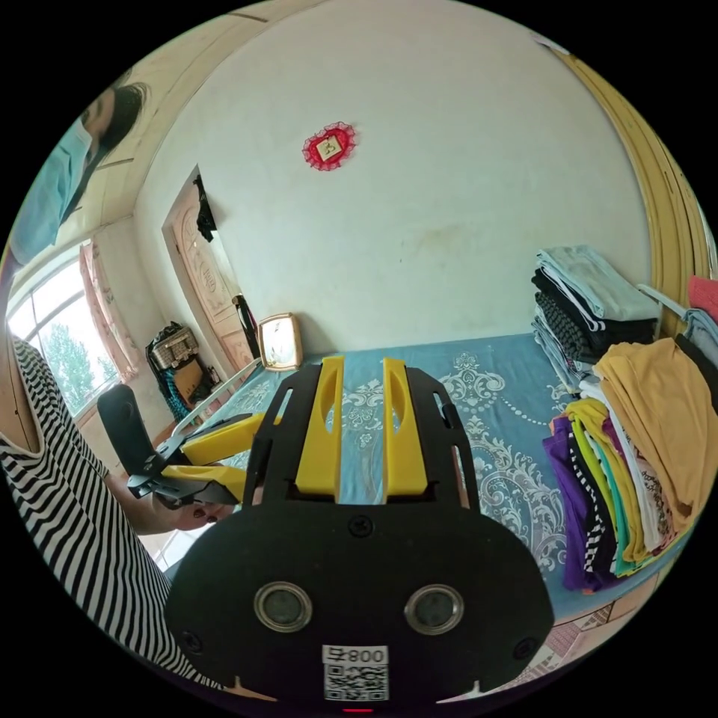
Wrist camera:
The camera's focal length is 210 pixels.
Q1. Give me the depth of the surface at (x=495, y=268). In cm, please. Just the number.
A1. 90.7

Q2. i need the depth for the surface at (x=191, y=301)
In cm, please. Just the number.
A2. 228.3

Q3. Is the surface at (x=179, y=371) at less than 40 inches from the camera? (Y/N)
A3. N

